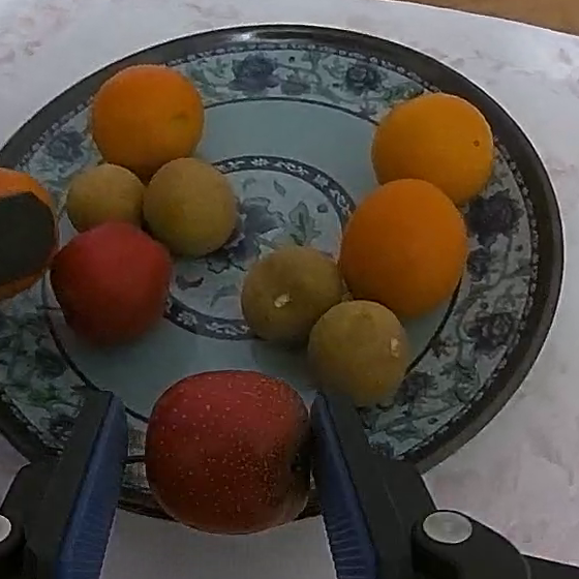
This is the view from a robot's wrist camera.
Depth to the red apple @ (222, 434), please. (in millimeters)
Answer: 105 mm
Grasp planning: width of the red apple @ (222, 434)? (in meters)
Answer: 0.03 m
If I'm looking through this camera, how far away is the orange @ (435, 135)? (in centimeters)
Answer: 16 cm
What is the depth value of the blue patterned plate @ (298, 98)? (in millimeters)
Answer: 221 mm
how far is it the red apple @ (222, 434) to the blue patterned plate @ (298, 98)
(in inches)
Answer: 6 in
